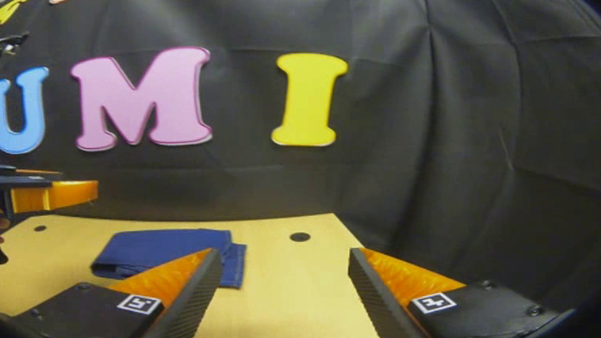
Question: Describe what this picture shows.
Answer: A gripper with orange fingers is in front of a light wooden table with folded dark blue fabric on it, and colorful letters hang on a black backdrop behind.

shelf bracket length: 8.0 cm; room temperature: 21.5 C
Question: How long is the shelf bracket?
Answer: The shelf bracket is 8.0 cm long.

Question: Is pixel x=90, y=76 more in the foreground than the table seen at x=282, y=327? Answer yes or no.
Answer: no

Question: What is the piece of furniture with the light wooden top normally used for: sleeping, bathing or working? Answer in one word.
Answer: Working

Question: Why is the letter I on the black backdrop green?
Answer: It's yellow, not green.

